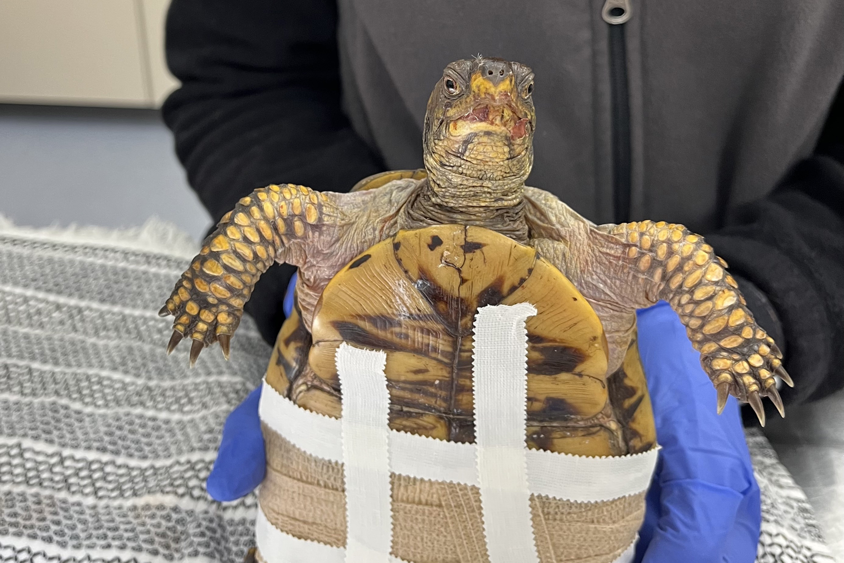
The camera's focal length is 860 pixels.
the box turtle @ x=481, y=200 aperture needed: 3.9 in
the white medical tape strip @ x=464, y=456 depth: 9.1 in
